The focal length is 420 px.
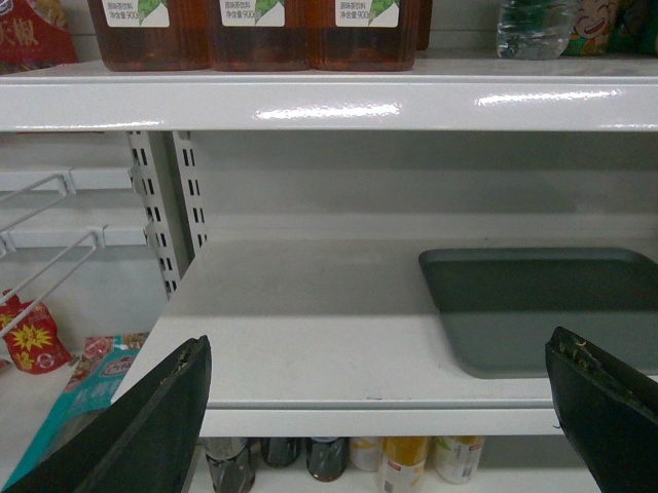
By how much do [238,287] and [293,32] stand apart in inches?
14.74

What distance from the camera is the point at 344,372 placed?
1.421 feet

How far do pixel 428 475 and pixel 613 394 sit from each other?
627 millimetres

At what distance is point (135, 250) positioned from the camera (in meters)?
0.678

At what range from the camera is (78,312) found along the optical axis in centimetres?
72.1

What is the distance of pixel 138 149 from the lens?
600 millimetres

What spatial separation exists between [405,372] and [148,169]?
0.471 meters

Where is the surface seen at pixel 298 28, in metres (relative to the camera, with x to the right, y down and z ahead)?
(-0.029, -0.152, 0.277)

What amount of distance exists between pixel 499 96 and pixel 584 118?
0.054m

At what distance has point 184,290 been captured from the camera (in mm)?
569

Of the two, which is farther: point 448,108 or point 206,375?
point 448,108

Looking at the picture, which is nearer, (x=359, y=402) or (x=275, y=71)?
(x=275, y=71)

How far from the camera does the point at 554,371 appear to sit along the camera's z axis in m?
0.098

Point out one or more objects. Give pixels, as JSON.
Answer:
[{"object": "silver tray", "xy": [545, 309]}]

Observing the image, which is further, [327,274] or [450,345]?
[327,274]

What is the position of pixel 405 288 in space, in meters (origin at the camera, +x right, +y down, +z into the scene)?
(0.087, 0.046, 0.568)

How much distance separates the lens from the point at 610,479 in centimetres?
8.2

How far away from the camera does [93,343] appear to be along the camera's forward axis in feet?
2.508
